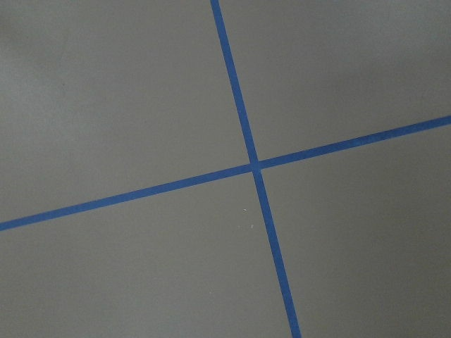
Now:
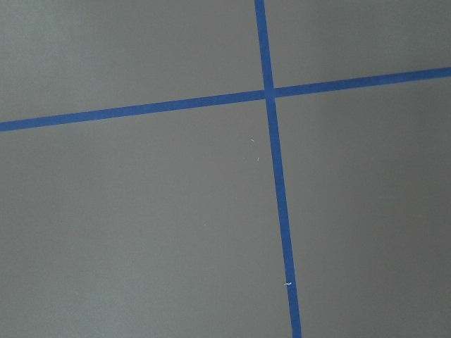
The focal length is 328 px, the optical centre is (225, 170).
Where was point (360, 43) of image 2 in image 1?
[330, 113]
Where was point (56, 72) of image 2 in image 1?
[66, 168]
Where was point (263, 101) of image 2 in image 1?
[250, 173]
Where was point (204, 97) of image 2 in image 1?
[197, 176]
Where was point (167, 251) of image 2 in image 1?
[178, 323]
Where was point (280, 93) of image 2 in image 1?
[265, 164]
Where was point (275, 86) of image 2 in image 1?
[259, 159]
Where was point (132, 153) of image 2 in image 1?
[137, 233]
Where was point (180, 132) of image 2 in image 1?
[179, 209]
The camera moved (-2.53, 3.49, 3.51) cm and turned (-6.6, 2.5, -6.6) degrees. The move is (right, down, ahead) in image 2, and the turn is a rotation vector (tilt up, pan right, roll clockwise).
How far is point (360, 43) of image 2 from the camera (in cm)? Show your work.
Same point in image 1: (330, 113)
Lens distortion: small
Corrected for the turn = (330, 113) rotated by (6.6, -2.5, 6.6) degrees = (325, 86)
Disparity in y = 86 − 43 = 43 px
Pixels from centre = 86 − 170 = -84 px
Depth = (focal length × move down − pixels from centre × move ahead) ÷ disparity = (328 × 3.49 − (-84) × 3.51) ÷ 43 = (1144.72 − (-294.84)) ÷ 43 = 1439.56 ÷ 43 = 33.5 cm
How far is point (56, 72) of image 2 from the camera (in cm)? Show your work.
Same point in image 1: (66, 168)
Lens distortion: small
Corrected for the turn = (66, 168) rotated by (6.6, -2.5, 6.6) degrees = (50, 110)
Disparity in y = 110 − 72 = 38 px
Pixels from centre = 110 − 170 = -60 px
Depth = (focal length × move down − pixels from centre × move ahead) ÷ disparity = (328 × 3.49 − (-60) × 3.51) ÷ 38 = (1144.72 − (-210.6)) ÷ 38 = 1355.32 ÷ 38 = 35.7 cm
